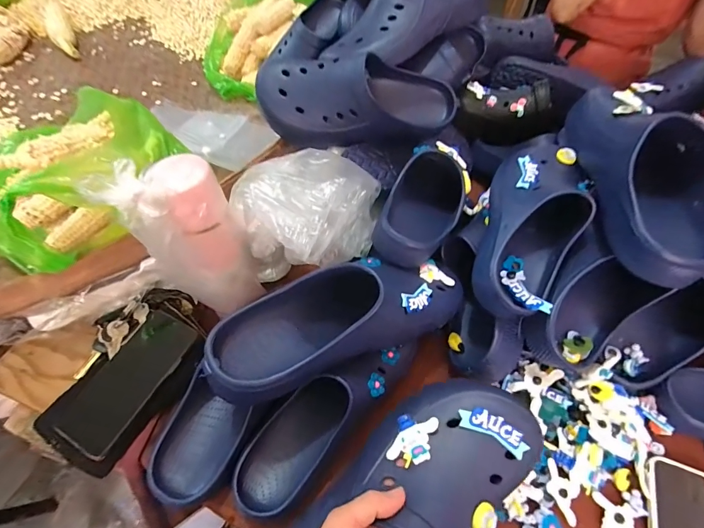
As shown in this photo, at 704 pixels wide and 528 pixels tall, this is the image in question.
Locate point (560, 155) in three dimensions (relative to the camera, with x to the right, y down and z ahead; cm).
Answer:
(28.1, -14.6, 49.2)

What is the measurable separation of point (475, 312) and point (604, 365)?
0.554 feet

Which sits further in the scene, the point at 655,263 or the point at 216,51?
the point at 216,51

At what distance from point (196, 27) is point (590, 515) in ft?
3.99

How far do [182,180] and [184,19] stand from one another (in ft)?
2.81

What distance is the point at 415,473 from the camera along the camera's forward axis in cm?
32.1

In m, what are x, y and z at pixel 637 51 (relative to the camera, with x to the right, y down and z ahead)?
(0.819, -0.609, 1.044)

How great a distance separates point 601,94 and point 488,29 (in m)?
0.36

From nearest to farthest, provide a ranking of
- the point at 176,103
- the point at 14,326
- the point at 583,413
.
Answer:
the point at 583,413 < the point at 14,326 < the point at 176,103

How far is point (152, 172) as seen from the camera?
0.36 meters

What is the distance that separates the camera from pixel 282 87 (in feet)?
1.80

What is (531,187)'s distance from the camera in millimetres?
450

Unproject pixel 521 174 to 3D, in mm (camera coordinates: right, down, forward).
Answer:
(216, -114, 468)

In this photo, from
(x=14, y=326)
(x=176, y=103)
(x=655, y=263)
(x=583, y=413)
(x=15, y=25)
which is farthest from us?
(x=15, y=25)

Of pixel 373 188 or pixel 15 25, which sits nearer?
pixel 373 188

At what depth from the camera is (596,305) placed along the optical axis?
18.02 inches

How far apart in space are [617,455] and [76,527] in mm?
1224

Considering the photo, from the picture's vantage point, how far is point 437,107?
1.986 feet

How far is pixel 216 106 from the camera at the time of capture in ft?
2.56

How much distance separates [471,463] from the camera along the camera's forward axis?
32.2 cm

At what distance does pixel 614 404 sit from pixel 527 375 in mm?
102

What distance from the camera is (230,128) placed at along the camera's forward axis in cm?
71.8
